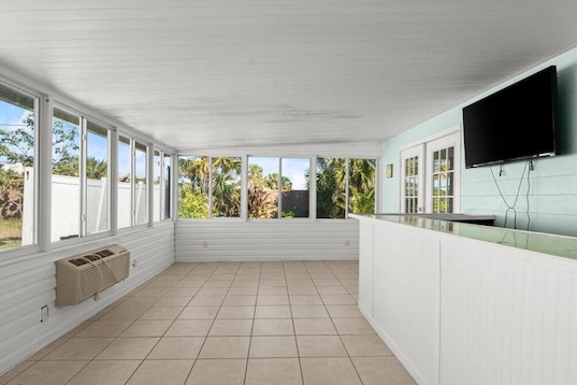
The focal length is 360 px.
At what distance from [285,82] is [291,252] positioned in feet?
16.6

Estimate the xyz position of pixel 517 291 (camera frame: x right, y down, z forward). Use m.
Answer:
(1.00, 0.43, 1.64)

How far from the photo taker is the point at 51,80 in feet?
10.5

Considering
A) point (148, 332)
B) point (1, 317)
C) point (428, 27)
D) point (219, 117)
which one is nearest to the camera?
point (428, 27)

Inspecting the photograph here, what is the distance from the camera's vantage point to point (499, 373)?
5.78 ft

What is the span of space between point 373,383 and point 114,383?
1.93 m

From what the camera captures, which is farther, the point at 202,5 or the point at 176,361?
the point at 176,361

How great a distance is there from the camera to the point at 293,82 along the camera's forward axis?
3.38m

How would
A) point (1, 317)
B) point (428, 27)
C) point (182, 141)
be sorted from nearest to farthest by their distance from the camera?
point (428, 27) → point (1, 317) → point (182, 141)

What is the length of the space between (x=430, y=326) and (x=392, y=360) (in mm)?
811

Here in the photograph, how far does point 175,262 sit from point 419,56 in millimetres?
6387

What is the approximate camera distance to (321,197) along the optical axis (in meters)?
8.16

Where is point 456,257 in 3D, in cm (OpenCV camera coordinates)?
(98, 38, 217)

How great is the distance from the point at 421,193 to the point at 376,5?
409 cm

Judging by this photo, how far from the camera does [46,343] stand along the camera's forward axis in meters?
3.39

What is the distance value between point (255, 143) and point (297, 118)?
7.87 ft

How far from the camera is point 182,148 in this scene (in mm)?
7687

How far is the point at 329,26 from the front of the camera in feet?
7.52

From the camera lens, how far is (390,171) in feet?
23.6

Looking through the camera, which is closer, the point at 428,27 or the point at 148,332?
the point at 428,27

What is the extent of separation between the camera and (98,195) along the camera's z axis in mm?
4674

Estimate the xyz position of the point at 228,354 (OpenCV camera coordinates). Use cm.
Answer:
(-53, 141, 322)

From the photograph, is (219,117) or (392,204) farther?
(392,204)
